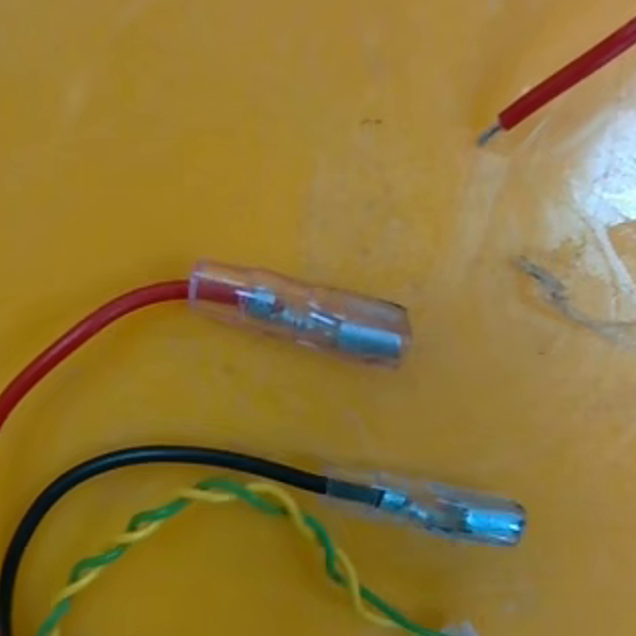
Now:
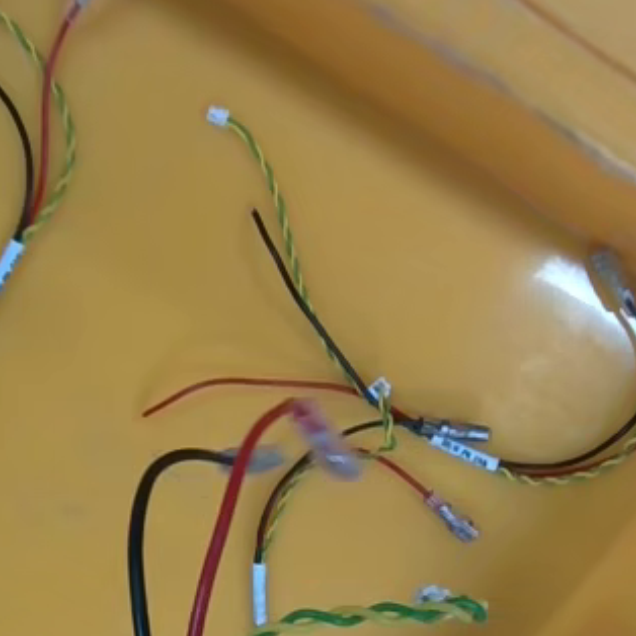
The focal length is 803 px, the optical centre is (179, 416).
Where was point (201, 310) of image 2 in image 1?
out of view
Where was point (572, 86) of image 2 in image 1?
out of view
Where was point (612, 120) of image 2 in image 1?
out of view
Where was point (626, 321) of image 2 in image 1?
out of view
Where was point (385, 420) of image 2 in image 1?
out of view
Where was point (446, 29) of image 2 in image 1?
out of view
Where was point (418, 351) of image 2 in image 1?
out of view
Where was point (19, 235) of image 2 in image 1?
out of view
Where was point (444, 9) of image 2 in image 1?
out of view
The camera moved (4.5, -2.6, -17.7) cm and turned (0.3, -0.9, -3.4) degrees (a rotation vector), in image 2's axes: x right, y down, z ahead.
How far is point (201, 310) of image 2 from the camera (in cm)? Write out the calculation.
Same point in image 1: out of view, so can't triangulate
Depth by eye: about 24.4 cm
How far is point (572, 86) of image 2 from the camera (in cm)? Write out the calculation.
Same point in image 1: out of view, so can't triangulate
Depth by eye: about 16.5 cm
